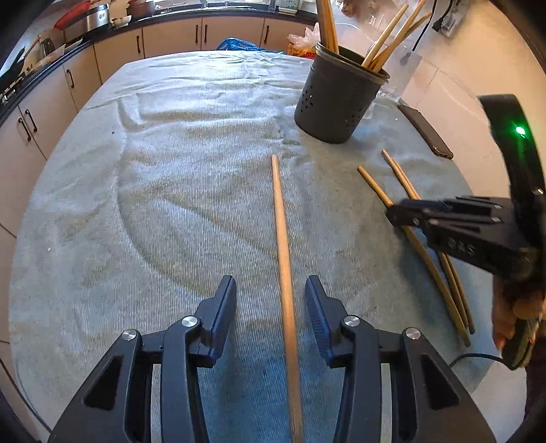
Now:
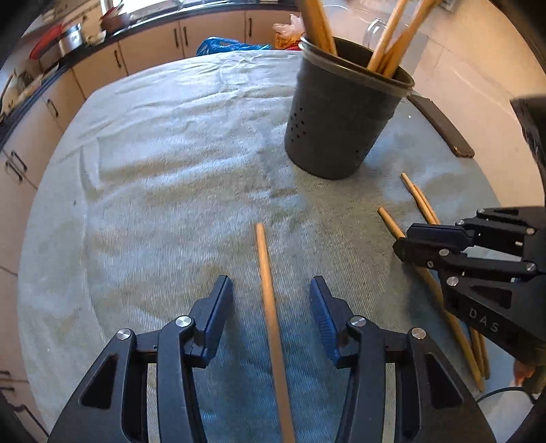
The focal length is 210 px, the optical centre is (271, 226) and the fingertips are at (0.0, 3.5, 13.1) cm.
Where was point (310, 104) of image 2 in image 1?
[317, 84]
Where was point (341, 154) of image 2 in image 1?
[336, 122]
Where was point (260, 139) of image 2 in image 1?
[276, 110]
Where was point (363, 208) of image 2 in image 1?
[351, 164]
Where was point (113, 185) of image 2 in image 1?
[154, 123]
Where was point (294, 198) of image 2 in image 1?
[299, 147]
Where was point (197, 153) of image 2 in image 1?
[228, 112]
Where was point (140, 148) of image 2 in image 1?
[178, 103]
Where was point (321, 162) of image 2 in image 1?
[321, 127]
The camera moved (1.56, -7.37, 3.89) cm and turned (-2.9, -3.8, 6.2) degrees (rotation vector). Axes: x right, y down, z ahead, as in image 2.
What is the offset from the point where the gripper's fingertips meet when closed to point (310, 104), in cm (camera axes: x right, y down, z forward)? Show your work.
In image 1: (317, 84)
Lens distortion: too large to triangulate
Depth by eye ~ 12.0 cm
Right of the camera ~ 2.6 cm
Down from the camera ~ -8.1 cm
Offset = (right, down, depth) - fingertips = (2.6, -8.1, 12.0) - (0.0, 3.5, 13.1) = (2.6, -11.6, -1.1) cm
Is that point where the fingertips would close? no
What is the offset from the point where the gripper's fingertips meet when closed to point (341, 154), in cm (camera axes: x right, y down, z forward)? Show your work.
In image 1: (336, 122)
Lens distortion: too large to triangulate
Depth by eye ~ 14.4 cm
Right of the camera ~ 5.3 cm
Down from the camera ~ -5.4 cm
Offset = (right, down, depth) - fingertips = (5.3, -5.4, 14.4) - (0.0, 3.5, 13.1) = (5.3, -8.9, 1.3) cm
Is that point where the fingertips would close? no
